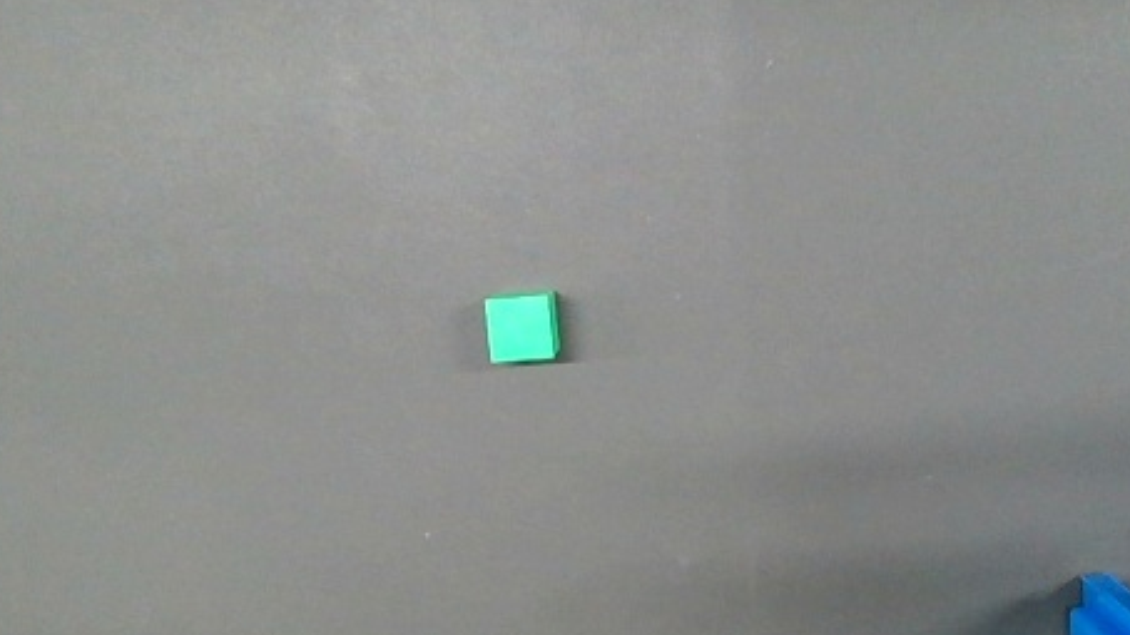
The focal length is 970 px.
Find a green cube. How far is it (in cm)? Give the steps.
Pixel: (518, 327)
Edges: (487, 332), (561, 325)
Apparent size = sqrt((561 - 487)^2 + (332 - 325)^2) = 74 px
True size: about 4.1 cm
Distance from the camera = focal length * true size / apparent size = 970 * 4.1 / 74 = 53.7 cm
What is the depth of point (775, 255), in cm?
55.1
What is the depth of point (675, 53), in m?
0.524
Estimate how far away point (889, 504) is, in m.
0.589
